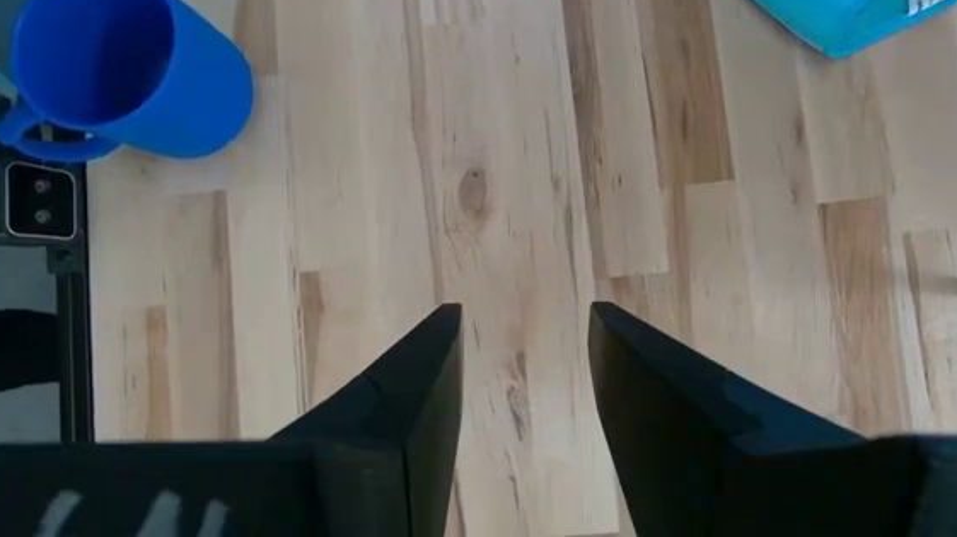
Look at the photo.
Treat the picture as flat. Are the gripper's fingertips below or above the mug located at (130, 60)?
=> below
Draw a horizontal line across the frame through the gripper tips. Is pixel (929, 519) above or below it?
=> below
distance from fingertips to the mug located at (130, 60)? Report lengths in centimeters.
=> 33.4 centimeters
